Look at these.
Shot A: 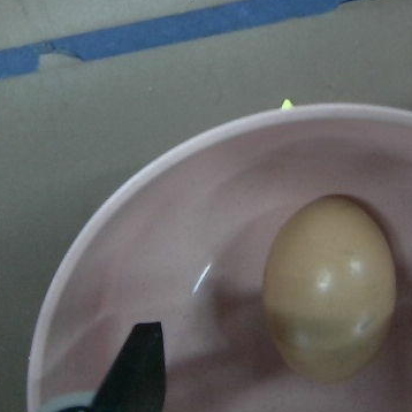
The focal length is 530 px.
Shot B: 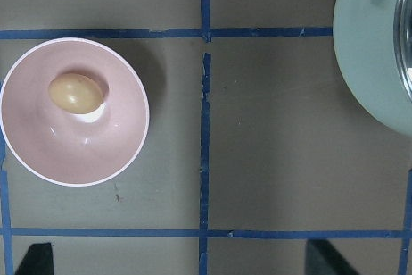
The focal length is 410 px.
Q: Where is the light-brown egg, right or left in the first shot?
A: right
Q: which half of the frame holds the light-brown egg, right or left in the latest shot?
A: left
